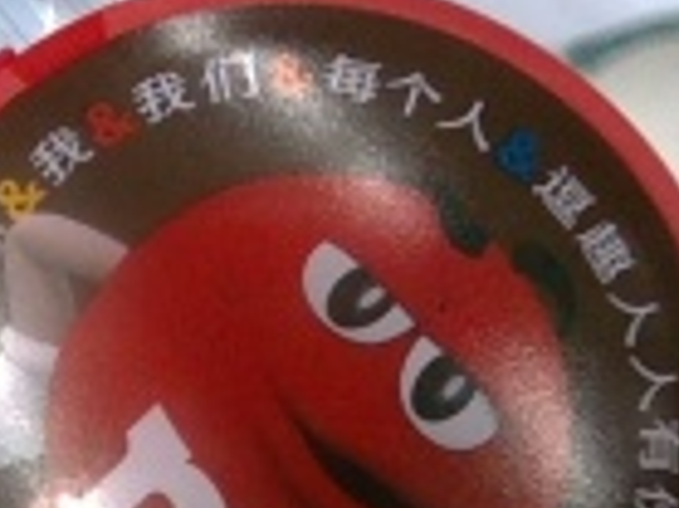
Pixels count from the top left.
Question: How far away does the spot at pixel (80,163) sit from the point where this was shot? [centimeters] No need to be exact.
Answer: 8 centimeters

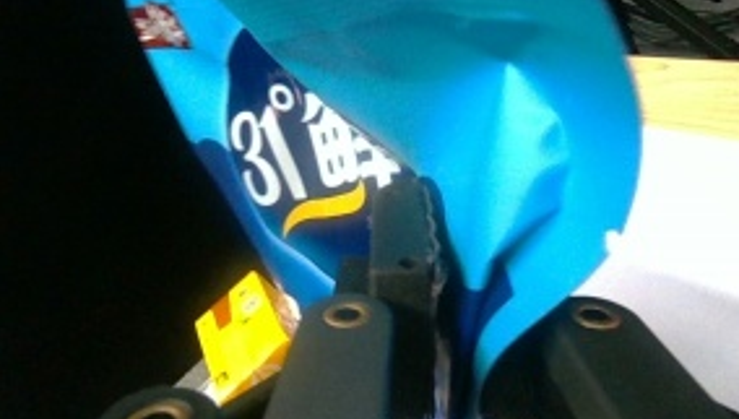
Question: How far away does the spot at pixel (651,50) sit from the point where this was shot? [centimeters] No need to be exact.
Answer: 139 centimeters

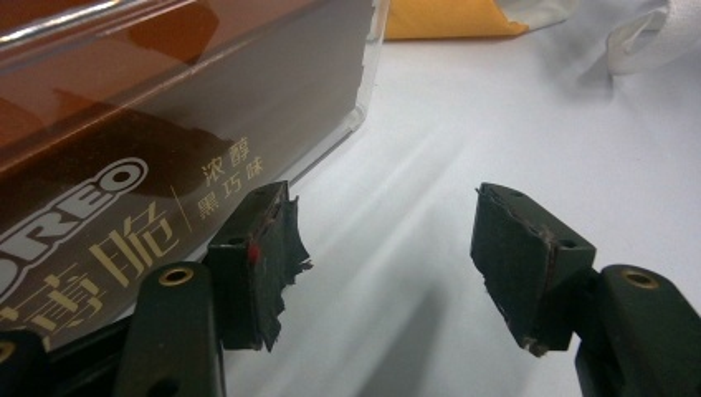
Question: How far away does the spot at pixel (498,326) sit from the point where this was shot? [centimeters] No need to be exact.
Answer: 11 centimeters

